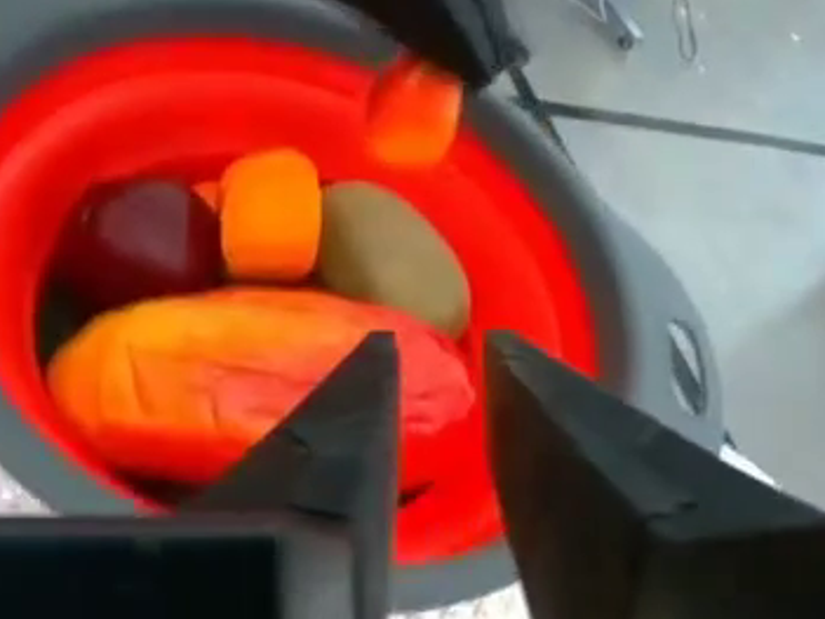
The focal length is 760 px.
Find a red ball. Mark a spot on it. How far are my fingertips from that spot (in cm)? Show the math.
Where the fingertips would meet: at (436, 359), depth ≈ 10.9 cm
Red ball: at (137, 245), depth ≈ 21.3 cm
Ahead = object depth − fingertip depth = 21.3 − 10.9 = 10.4 cm
Right of the fingertips ≈ -7.4 cm
Down from the fingertips ≈ -1.4 cm
Total distance = √(ahead² + right² + down²) = √(10.4² + (-7.4)² + (-1.4)²) = 12.8 cm
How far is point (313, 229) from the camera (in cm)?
22.9
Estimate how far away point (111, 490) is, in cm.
13.4
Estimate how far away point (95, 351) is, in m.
0.193
